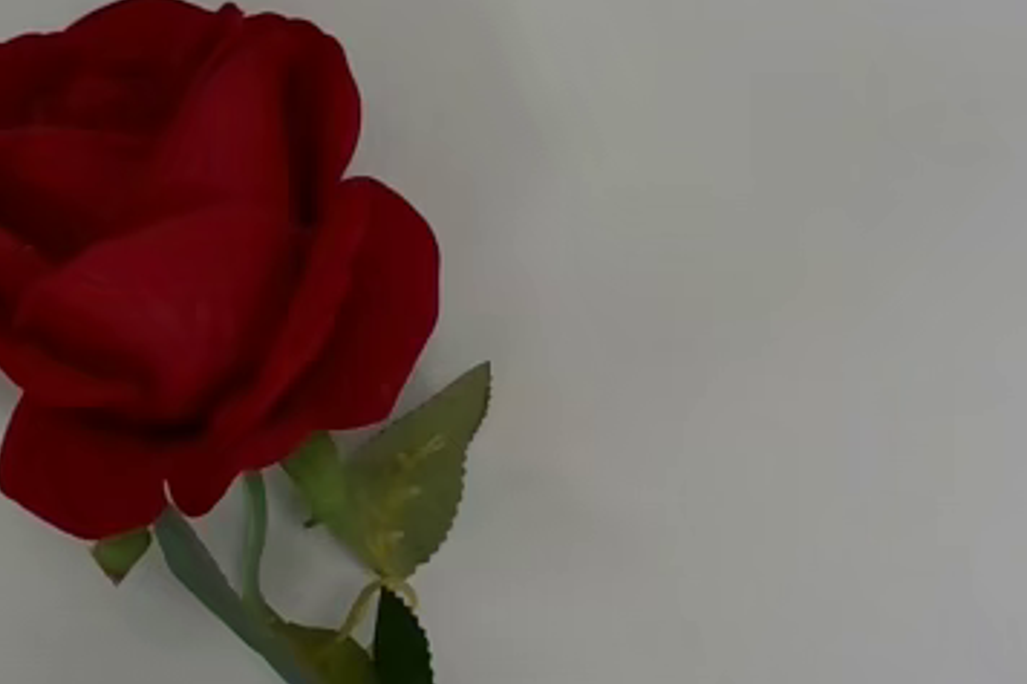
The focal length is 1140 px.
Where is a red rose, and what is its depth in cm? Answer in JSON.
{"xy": [165, 249], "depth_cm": 16.0}
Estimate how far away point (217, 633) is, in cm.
25.3
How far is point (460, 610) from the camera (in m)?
0.26
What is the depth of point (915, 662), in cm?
28.0
